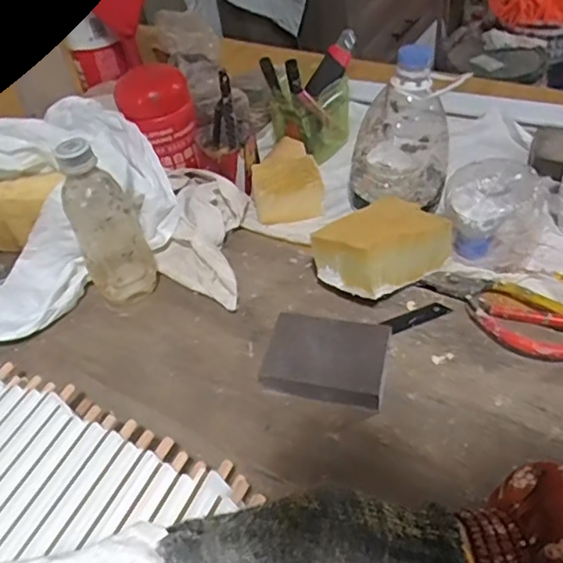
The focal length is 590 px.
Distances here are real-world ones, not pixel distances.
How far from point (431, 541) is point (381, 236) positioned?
0.305 metres

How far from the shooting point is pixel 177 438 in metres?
0.476

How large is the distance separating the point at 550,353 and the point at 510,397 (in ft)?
0.158

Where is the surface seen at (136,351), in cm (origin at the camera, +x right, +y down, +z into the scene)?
(-13.4, 6.5, 54.0)

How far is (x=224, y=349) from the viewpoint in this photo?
1.734ft

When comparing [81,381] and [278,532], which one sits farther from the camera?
[81,381]

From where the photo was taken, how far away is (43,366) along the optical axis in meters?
0.539

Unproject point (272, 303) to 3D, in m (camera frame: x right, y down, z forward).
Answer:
(-0.009, 0.020, 0.556)

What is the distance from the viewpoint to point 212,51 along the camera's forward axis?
0.818 metres

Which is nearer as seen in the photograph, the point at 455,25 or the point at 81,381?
the point at 81,381

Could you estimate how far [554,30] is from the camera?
1.672 meters

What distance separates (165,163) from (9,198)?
0.544ft

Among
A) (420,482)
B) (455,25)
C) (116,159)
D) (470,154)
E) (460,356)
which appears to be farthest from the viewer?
(455,25)

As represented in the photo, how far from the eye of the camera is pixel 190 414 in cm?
49.0

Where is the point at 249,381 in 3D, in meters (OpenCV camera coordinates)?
(-0.027, 0.085, 0.500)

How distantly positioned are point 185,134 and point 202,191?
7.1 centimetres

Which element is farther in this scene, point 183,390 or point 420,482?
point 183,390

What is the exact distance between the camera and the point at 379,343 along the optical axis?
1.582ft

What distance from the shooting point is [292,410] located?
0.477m

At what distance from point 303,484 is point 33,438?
0.203 meters

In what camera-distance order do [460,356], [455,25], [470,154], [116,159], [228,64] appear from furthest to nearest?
1. [455,25]
2. [228,64]
3. [470,154]
4. [116,159]
5. [460,356]

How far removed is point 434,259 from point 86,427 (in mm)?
339

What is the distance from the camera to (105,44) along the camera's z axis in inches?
29.10
